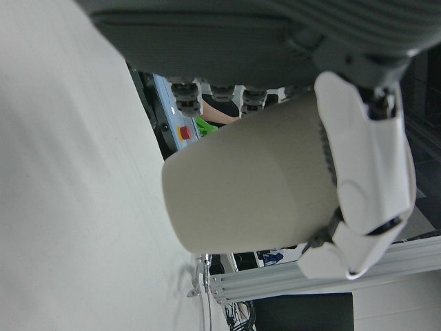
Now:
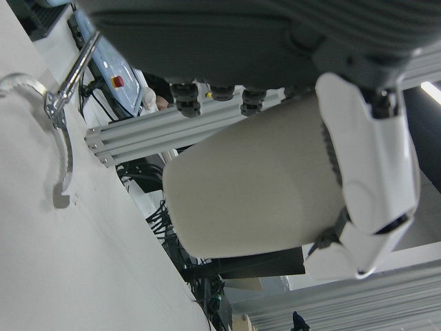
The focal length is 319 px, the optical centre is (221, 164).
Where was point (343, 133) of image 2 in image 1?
on the gripper
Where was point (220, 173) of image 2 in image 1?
moved
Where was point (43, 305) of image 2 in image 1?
out of view
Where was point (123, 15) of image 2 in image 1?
on the gripper
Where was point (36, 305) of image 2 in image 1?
out of view
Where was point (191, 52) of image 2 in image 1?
on the gripper
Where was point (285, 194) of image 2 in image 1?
moved
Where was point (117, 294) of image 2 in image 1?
out of view
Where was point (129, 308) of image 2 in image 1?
out of view
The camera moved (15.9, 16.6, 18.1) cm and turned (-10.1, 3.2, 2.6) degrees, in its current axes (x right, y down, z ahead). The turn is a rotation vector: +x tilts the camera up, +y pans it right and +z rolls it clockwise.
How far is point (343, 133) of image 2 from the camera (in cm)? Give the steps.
Match in image 1: it moves with the camera, so can't triangulate
Depth ≈ 8.0 cm
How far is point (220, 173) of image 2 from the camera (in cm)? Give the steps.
Match in image 1: it moved, so can't triangulate
Depth ≈ 12.1 cm
